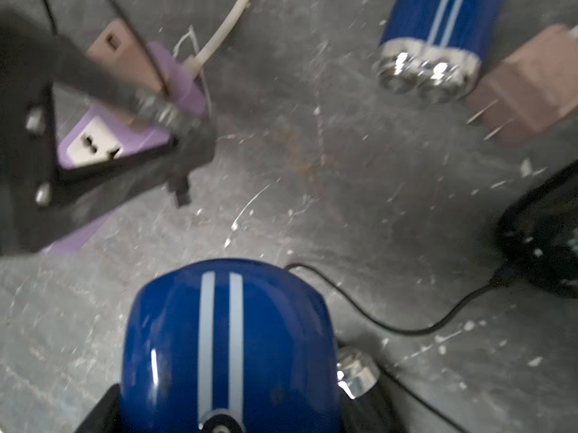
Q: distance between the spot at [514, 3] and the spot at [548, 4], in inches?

0.7 in

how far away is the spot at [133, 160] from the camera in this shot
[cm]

10.7 cm

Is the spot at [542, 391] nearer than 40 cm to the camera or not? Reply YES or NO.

YES

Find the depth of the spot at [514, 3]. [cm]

22.9 cm

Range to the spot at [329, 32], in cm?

23.0 cm

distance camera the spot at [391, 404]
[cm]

20.5 cm

